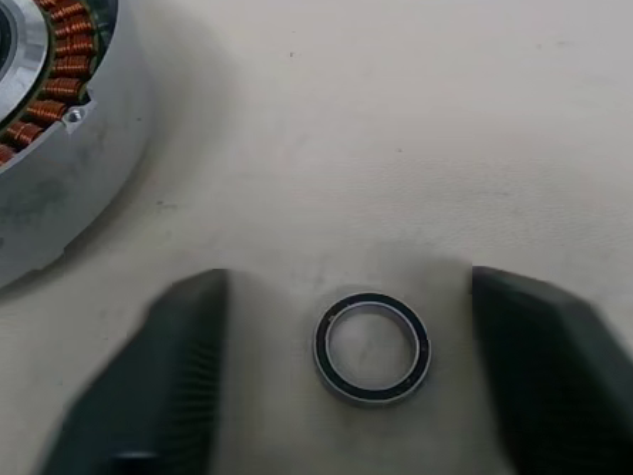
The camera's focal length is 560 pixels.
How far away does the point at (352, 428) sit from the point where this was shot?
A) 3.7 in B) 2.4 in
A
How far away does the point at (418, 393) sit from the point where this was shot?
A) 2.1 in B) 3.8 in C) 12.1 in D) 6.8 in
B
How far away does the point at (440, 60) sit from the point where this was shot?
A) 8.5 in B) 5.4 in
B
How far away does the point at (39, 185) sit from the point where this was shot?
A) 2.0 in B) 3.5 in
B
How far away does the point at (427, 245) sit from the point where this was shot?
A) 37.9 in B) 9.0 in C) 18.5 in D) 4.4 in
D
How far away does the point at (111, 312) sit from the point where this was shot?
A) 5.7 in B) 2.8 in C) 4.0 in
C
